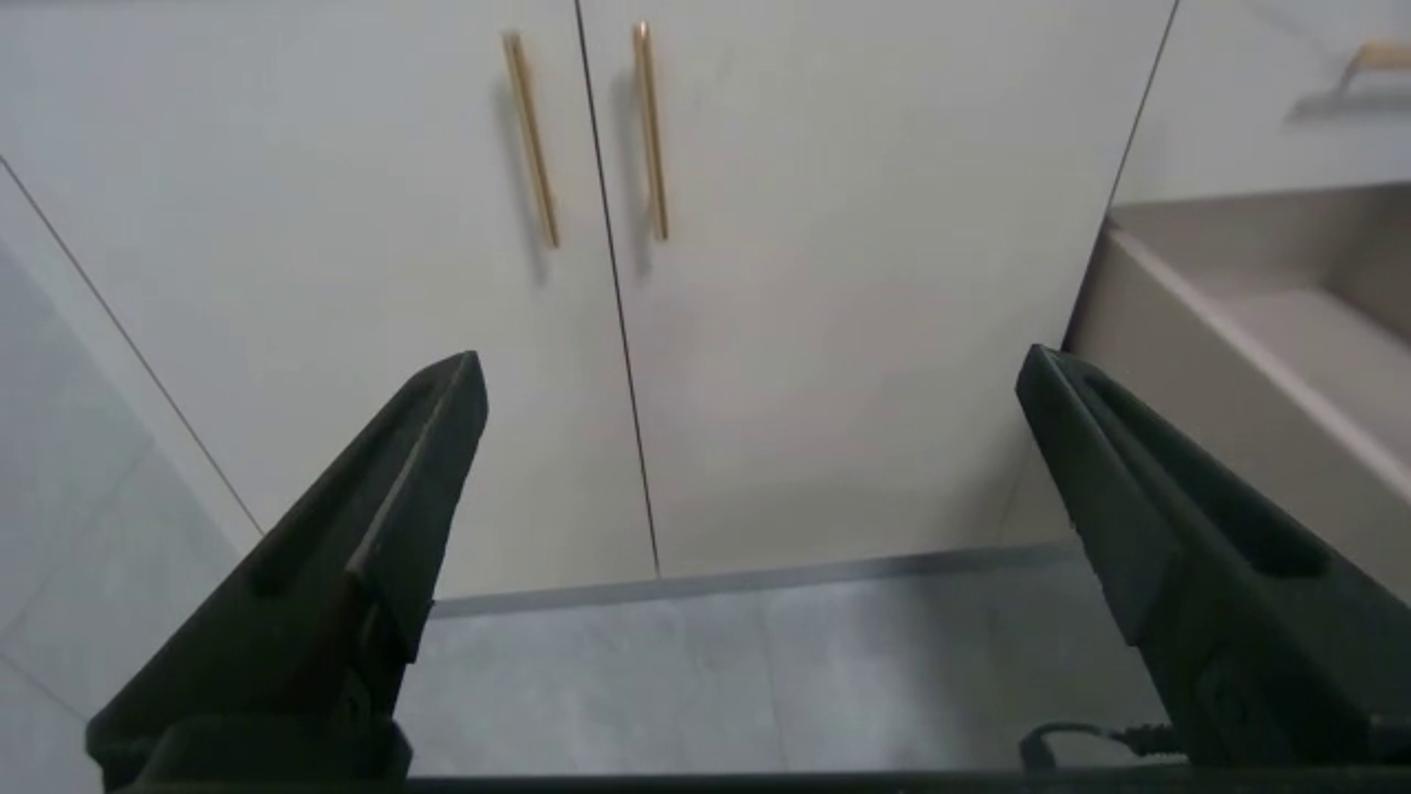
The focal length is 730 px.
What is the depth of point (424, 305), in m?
0.581
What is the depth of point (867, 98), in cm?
51.1
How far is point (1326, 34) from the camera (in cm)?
51.6
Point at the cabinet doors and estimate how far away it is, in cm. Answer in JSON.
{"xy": [596, 263], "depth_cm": 57.3}
